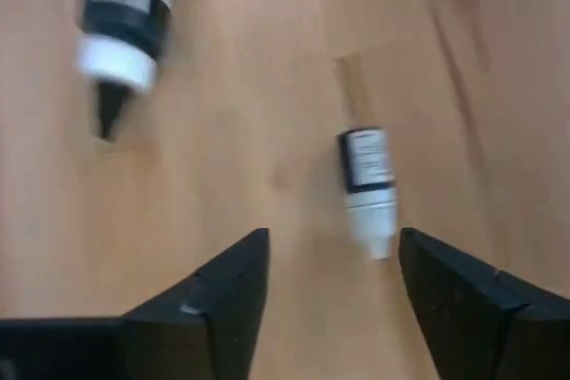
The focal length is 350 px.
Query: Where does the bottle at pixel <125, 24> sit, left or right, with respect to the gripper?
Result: Left.
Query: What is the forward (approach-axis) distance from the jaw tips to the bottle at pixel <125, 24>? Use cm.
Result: 5.8cm.
